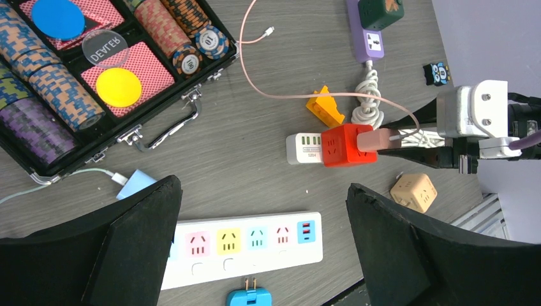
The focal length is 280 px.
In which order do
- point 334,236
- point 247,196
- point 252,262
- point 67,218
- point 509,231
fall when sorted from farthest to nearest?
point 509,231 → point 334,236 → point 247,196 → point 252,262 → point 67,218

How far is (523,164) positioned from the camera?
0.672 m

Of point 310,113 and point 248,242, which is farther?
point 310,113

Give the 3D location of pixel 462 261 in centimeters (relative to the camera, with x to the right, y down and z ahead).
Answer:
(4.3, 2.4, 6.2)

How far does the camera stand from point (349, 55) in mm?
551

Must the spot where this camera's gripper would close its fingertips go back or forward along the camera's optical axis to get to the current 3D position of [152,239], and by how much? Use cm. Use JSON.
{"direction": "back", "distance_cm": 4.0}

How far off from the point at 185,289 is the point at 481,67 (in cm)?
82.7

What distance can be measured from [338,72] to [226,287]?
422 millimetres

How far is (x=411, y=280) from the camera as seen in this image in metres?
0.083

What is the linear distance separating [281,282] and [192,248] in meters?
0.166

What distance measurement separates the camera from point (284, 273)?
1.440ft

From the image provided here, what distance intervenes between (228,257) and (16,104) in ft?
0.958

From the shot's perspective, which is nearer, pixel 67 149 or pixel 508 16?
pixel 67 149

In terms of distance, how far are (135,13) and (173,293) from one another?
36.8 centimetres

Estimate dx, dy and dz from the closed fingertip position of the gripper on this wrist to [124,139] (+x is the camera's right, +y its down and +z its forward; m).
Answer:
(-0.171, -0.035, 0.176)

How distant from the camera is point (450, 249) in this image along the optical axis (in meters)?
0.066

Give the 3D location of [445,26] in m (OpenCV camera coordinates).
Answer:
(0.467, -0.339, 0.727)

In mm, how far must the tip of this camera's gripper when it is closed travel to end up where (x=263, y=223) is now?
264

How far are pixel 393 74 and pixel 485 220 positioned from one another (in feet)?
1.507

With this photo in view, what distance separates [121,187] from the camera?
0.350m

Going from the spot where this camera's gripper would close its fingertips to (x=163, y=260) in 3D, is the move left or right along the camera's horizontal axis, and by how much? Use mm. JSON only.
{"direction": "left", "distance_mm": 44}

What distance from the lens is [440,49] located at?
696mm

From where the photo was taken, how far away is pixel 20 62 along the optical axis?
11.14 inches

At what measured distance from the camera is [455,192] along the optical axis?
662 millimetres

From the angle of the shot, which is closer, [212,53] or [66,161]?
[66,161]

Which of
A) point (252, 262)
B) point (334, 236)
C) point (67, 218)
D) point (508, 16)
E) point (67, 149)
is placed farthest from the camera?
point (508, 16)

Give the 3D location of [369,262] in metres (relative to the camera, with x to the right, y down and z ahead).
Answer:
(0.042, 0.046, 0.116)
